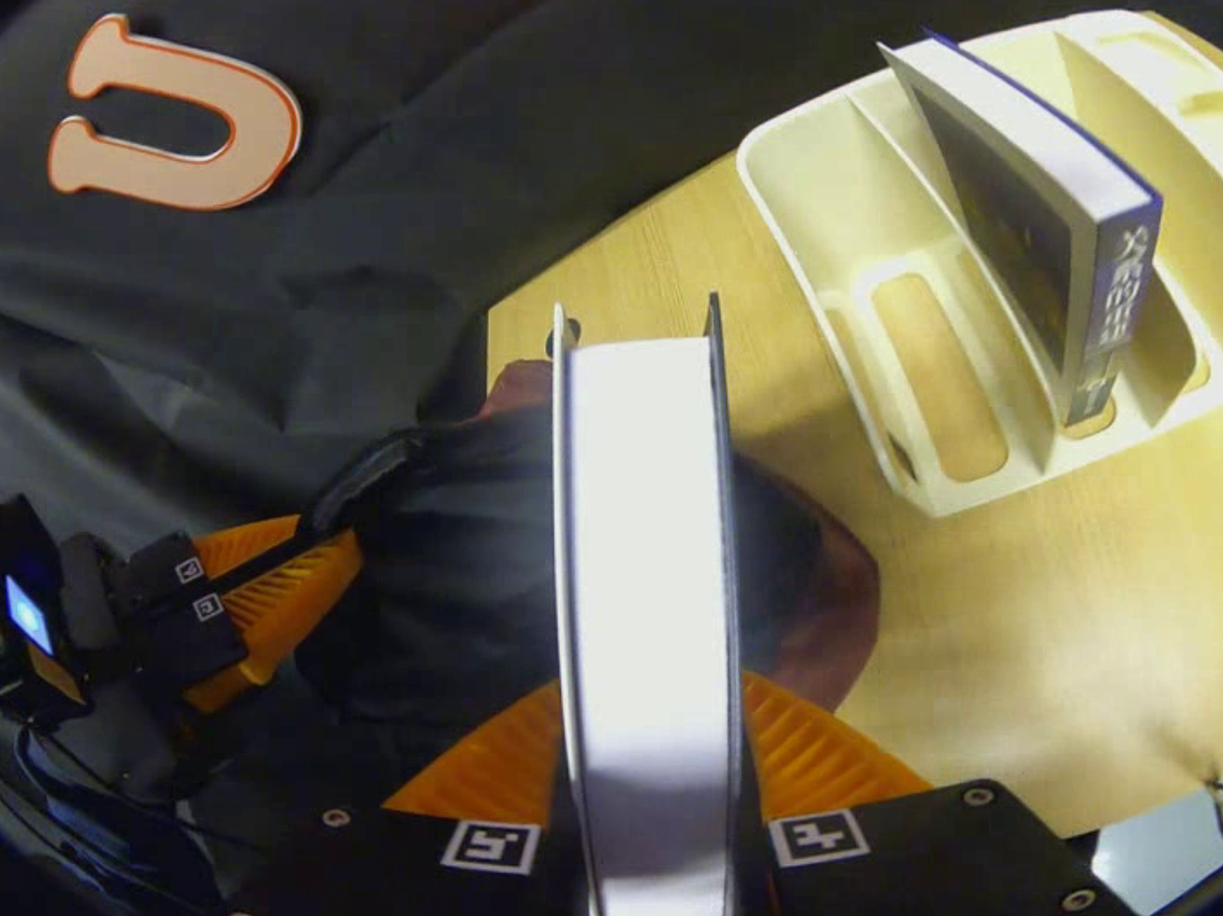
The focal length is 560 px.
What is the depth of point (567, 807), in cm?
8.2
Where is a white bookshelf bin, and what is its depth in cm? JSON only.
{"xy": [872, 177], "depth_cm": 29.7}
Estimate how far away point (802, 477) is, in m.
0.42
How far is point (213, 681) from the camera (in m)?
0.16
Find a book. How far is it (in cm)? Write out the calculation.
Pixel: (640, 397)
Edge pixels: (560, 631), (735, 623)
Apparent span = √((735 − 560)² + (631 − 623)²) = 175 px
Actual span ≈ 3.7 cm
Distance = focal length × actual span ÷ apparent span = 560 × 3.7 ÷ 175 = 11.8 cm
